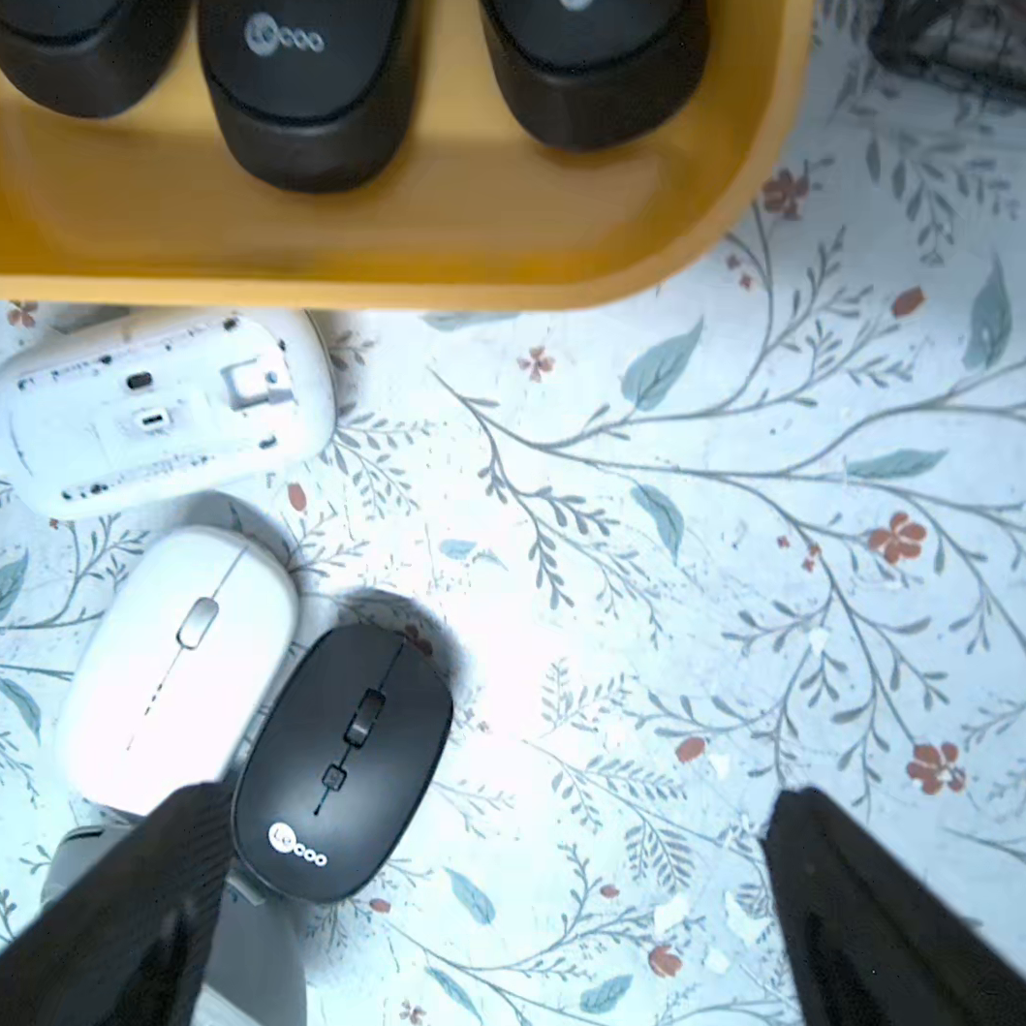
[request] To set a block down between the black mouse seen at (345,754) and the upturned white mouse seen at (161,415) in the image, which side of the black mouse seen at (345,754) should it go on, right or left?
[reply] Left
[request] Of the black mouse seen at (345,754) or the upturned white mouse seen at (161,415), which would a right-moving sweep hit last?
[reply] The black mouse
